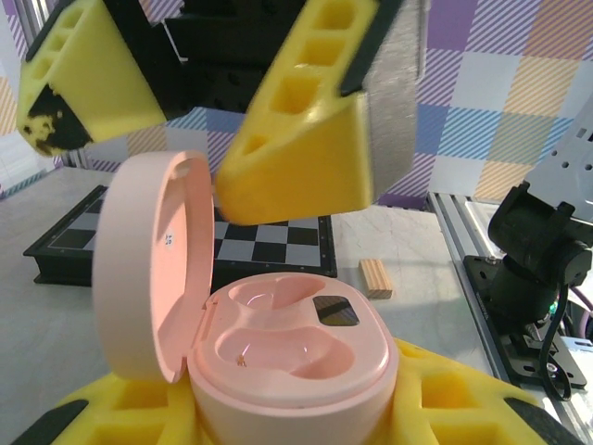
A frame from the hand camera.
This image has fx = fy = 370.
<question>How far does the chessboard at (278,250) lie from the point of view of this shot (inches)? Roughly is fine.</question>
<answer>17 inches</answer>
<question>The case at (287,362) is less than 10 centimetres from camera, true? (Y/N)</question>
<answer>Y</answer>
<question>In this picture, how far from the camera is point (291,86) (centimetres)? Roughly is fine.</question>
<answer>8 centimetres</answer>
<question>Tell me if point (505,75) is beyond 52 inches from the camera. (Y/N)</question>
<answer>N</answer>
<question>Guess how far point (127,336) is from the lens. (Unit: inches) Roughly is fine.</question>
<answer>2 inches</answer>
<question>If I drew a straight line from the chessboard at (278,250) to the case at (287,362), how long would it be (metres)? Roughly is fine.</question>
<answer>0.38 metres</answer>
